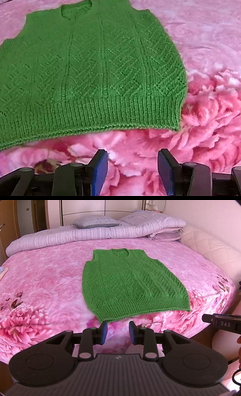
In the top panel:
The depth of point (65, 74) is 380 millimeters.
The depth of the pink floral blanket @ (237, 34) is 446 millimeters.
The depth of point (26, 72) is 414 millimeters.
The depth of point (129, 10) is 591 millimeters.
